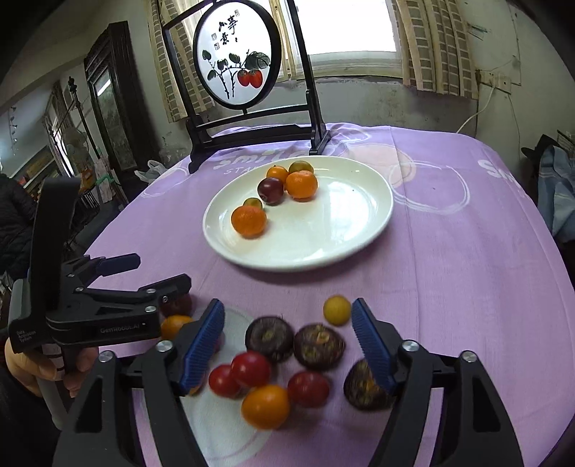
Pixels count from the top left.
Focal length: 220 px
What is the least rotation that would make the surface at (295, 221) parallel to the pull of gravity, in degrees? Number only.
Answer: 88
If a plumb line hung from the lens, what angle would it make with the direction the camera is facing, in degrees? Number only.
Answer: 48
